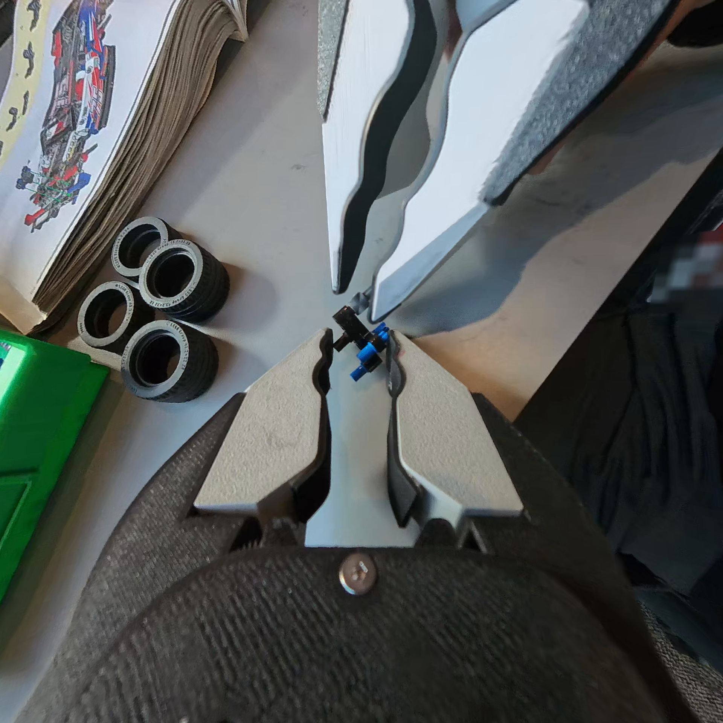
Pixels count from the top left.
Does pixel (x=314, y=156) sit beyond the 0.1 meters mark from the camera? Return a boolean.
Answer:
true
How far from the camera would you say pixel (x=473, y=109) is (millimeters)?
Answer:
roughly 83 millimeters
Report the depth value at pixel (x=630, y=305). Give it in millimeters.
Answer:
roughly 239 millimeters
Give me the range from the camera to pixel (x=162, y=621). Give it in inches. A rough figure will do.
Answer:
roughly 2 inches
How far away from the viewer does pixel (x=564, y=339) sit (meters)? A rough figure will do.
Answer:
roughly 0.14 meters
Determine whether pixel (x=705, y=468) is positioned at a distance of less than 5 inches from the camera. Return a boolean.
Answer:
false
